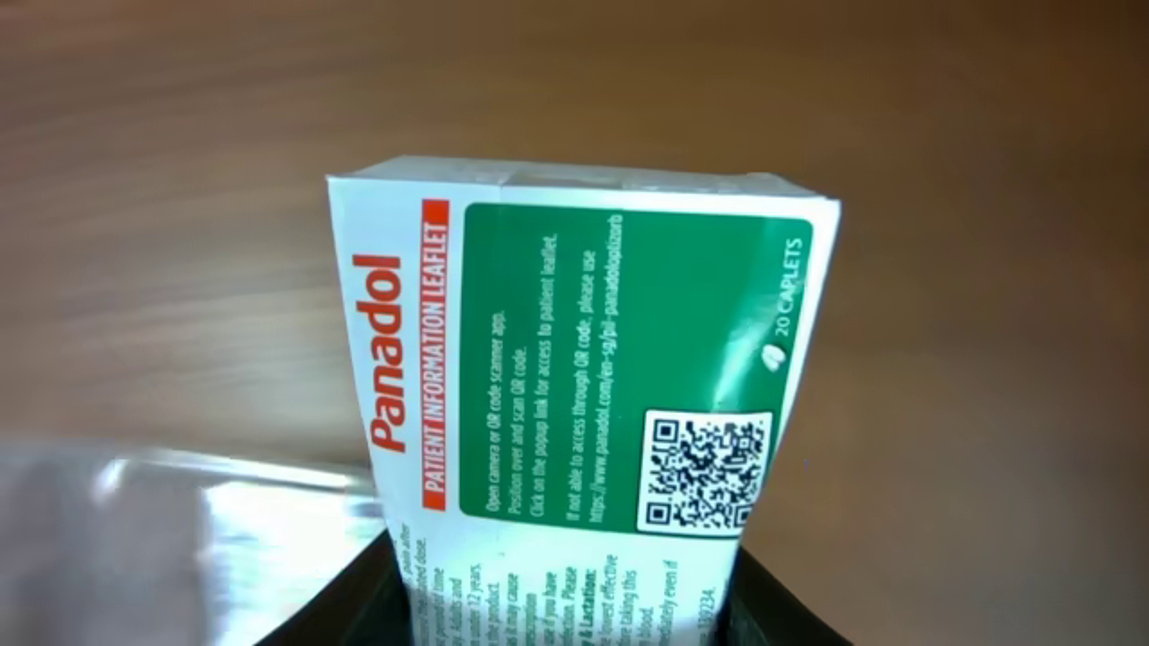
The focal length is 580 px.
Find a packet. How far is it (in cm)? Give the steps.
Pixel: (580, 298)
Opposite edges: (357, 397), (786, 419)
Size in pixels = √((786 - 357)² + (419 - 397)²) = 430 px
Actual size ≈ 4.6 cm
Depth = focal length · actual size / size in pixels = 580 · 4.6 / 430 = 6.2 cm
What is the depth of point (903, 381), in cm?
27.3
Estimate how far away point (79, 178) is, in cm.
36.8
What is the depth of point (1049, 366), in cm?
26.4
